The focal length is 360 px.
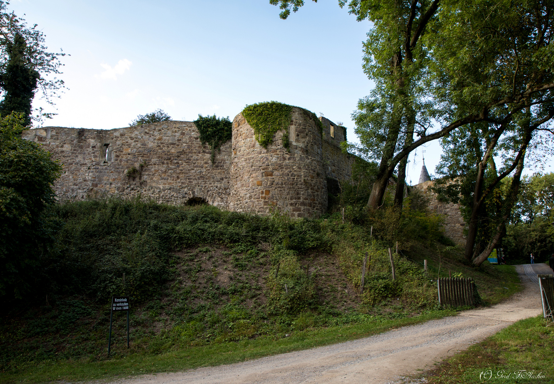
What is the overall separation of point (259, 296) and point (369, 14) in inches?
515

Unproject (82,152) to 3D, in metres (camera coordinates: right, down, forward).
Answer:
(-9.15, -1.86, 16.89)

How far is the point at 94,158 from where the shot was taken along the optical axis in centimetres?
1689

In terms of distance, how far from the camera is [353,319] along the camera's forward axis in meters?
8.98

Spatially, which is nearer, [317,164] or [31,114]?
[317,164]

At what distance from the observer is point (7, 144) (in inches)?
330

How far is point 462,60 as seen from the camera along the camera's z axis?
1138 cm

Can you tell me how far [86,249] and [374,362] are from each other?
893 centimetres

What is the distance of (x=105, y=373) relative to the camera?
6.52m

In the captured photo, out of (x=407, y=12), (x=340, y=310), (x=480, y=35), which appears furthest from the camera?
(x=407, y=12)

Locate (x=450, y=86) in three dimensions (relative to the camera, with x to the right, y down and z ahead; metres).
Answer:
(5.90, -3.57, 12.17)

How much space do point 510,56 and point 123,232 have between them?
45.8 ft

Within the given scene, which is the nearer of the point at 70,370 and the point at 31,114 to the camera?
the point at 70,370

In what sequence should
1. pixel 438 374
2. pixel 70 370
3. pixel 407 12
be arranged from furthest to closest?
pixel 407 12 → pixel 70 370 → pixel 438 374

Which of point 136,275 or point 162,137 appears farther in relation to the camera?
point 162,137

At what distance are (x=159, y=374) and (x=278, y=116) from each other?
10990 mm

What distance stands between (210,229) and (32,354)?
6.46m

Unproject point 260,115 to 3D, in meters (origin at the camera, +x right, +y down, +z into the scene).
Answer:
(-0.71, -3.23, 15.16)

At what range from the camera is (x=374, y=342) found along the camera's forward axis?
7.27m

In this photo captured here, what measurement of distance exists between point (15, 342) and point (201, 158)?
1090 centimetres

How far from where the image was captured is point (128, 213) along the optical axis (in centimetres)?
1352

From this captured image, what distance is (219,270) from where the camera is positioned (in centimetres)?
1095

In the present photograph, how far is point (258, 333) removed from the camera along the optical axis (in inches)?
331
